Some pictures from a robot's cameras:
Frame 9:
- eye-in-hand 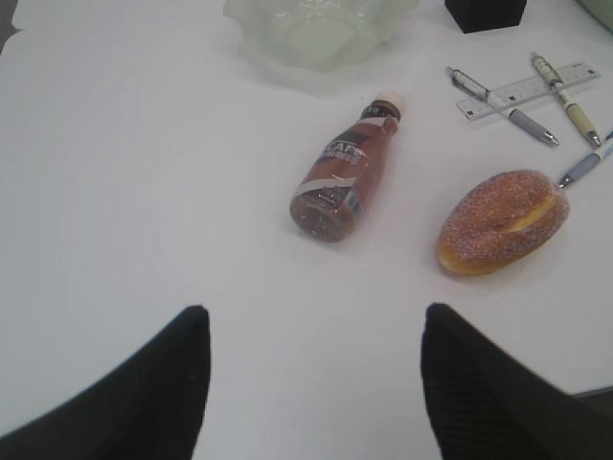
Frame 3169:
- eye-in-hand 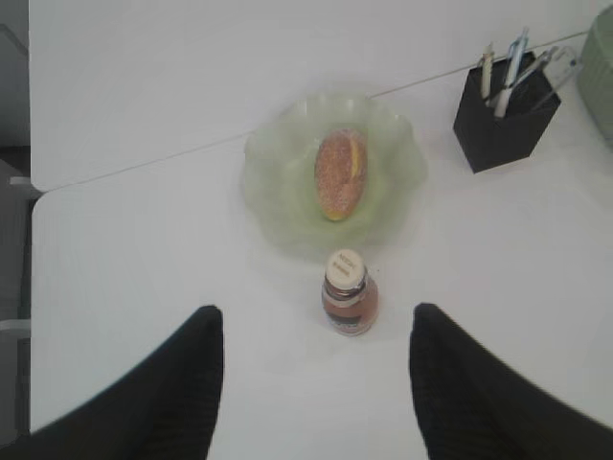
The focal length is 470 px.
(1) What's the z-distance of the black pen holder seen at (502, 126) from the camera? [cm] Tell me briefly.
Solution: About 49.2 cm from the camera.
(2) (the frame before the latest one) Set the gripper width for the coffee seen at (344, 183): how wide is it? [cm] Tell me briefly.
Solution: Just about 5.7 cm.
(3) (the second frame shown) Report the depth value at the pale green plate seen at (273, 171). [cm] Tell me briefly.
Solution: The pale green plate seen at (273, 171) sits about 59.5 cm away.
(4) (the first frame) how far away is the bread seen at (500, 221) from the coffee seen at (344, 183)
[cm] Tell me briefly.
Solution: About 12.0 cm apart.
